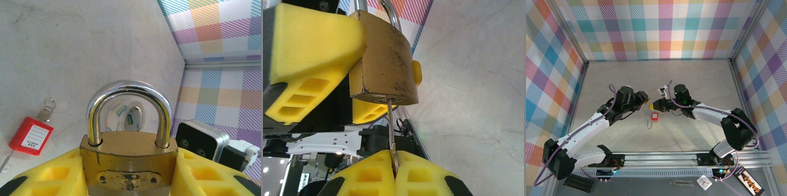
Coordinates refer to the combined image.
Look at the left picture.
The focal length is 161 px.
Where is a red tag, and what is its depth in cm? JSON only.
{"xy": [31, 136], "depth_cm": 22.1}
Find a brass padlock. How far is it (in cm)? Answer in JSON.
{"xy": [128, 164], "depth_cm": 7.4}
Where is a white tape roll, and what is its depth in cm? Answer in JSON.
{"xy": [132, 116], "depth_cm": 43.1}
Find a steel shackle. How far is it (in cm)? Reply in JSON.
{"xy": [128, 87], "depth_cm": 7.3}
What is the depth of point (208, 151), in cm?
14.1
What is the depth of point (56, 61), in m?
0.263
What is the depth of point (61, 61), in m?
0.270
